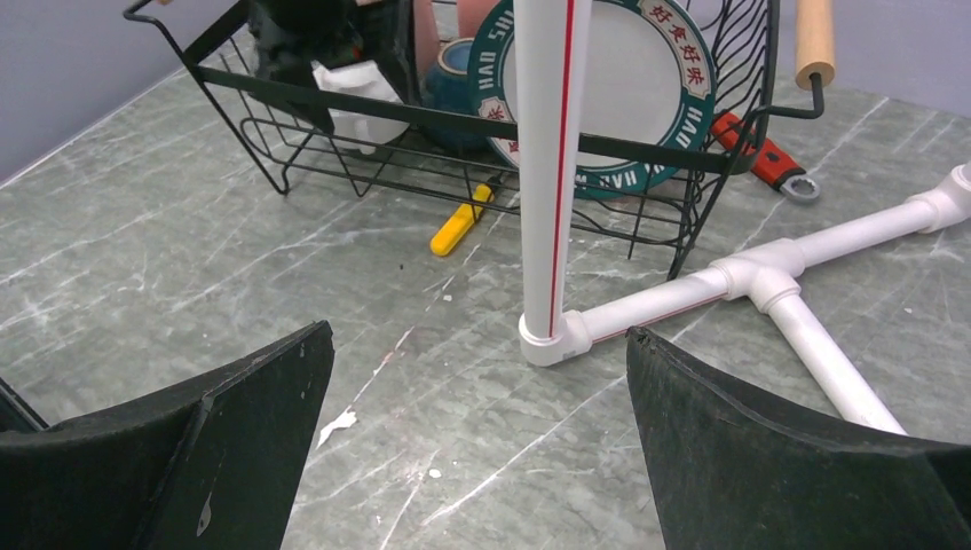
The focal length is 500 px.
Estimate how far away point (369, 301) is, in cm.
42.7
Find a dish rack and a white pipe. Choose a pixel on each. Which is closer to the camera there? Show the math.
Dish rack: at (655, 217), depth: about 45.6 cm
White pipe: at (858, 403), depth: about 32.9 cm
Depths: 32.9 < 45.6
Closer: white pipe
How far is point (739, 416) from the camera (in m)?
0.080
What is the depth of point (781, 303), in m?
0.372
